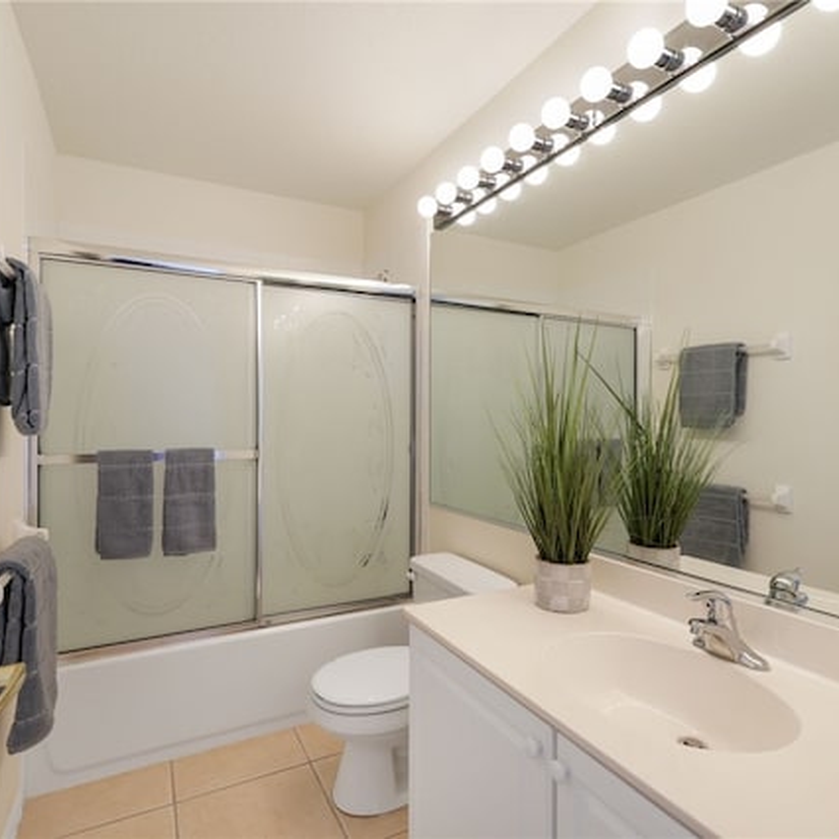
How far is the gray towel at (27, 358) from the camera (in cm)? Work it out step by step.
Endpoints: (28, 264), (31, 435)
Physical size ≈ 35.6 cm
Size in the image = √((31 − 28)² + (435 − 264)²) = 171 px
Focal length ≈ 520 px
Depth = focal length × physical size / size in the image = 520 × 35.6 / 171 = 108.3 cm
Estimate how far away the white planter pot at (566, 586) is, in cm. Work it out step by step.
Endpoints: (534, 586), (591, 586)
Physical size ≈ 14.1 cm
Size in the image = 591 − 534 = 57 px
Depth = focal length × physical size / size in the image = 520 × 14.1 / 57 = 128.6 cm
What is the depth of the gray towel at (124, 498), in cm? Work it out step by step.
Endpoints: (124, 450), (124, 559)
Physical size ≈ 39.7 cm
Size in the image = 559 − 450 = 109 px
Depth = focal length × physical size / size in the image = 520 × 39.7 / 109 = 189.4 cm
